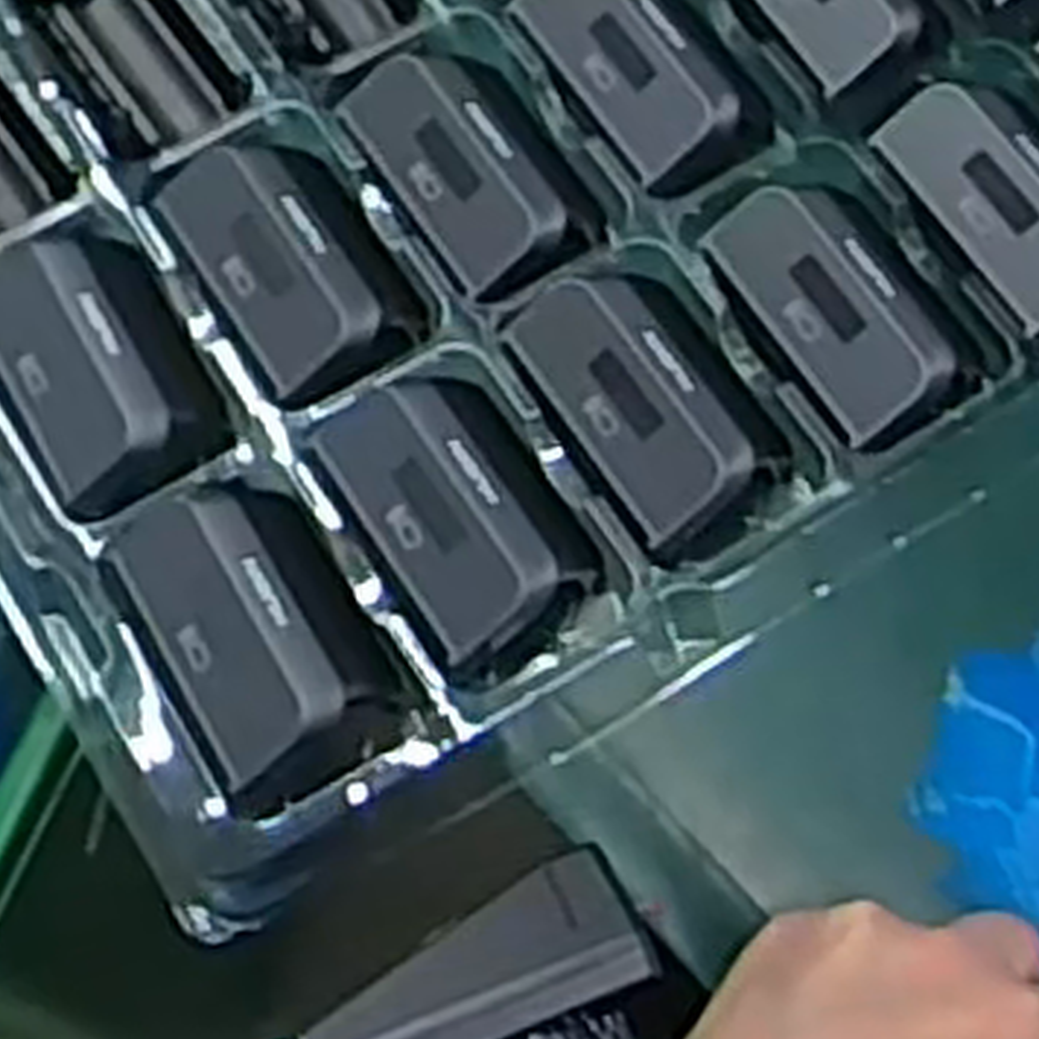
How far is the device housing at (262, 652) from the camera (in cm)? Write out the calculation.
Edge pixels: (164, 493), (330, 785)
Real size: about 8.2 cm
Size in pixels = sqrt((330 - 164)^2 + (785 - 493)^2) = 336 px
Focal length: about 1890 px
Distance from the camera = focal length * real size / size in pixels = 1890 * 8.2 / 336 = 46.1 cm
